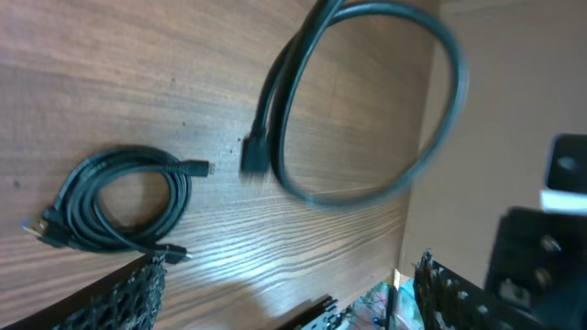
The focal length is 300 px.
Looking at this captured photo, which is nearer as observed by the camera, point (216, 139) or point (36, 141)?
point (36, 141)

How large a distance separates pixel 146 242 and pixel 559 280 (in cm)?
31.0

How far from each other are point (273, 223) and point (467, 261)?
618 mm

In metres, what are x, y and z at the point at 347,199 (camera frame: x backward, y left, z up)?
(-0.588, -0.105, -0.066)

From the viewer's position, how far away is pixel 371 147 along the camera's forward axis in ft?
2.08

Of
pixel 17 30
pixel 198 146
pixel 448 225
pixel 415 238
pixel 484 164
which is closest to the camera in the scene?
pixel 17 30

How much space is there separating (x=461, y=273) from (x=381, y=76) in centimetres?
56.7

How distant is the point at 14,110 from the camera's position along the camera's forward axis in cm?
20.7

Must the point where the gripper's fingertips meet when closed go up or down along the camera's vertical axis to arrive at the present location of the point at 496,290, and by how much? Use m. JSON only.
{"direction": "down", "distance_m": 0.050}

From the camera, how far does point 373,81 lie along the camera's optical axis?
23.29 inches

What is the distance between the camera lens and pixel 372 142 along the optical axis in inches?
24.92

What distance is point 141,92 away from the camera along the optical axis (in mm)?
268

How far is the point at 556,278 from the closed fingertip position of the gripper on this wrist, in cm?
17.2

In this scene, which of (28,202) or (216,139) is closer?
(28,202)

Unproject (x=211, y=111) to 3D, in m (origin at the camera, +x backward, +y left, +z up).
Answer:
(-0.327, 0.091, 0.060)

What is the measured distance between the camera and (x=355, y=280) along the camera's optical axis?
0.68m

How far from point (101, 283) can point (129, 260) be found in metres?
0.25

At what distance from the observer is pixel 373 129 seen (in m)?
0.63

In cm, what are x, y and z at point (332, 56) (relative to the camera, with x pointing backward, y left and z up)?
(-47.6, -6.1, 17.6)

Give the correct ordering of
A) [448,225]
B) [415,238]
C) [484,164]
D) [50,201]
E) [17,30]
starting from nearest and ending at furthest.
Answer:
[17,30]
[50,201]
[484,164]
[448,225]
[415,238]

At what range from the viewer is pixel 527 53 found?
2.287 ft

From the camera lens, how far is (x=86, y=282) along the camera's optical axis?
260 mm

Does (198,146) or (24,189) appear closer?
(24,189)

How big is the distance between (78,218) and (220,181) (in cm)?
14.6

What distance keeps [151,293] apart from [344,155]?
1.604ft

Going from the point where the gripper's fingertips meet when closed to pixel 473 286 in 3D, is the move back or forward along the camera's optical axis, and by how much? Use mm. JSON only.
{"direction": "back", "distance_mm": 22}

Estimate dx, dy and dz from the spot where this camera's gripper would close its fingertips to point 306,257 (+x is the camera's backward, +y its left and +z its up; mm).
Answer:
(-419, -23, -124)
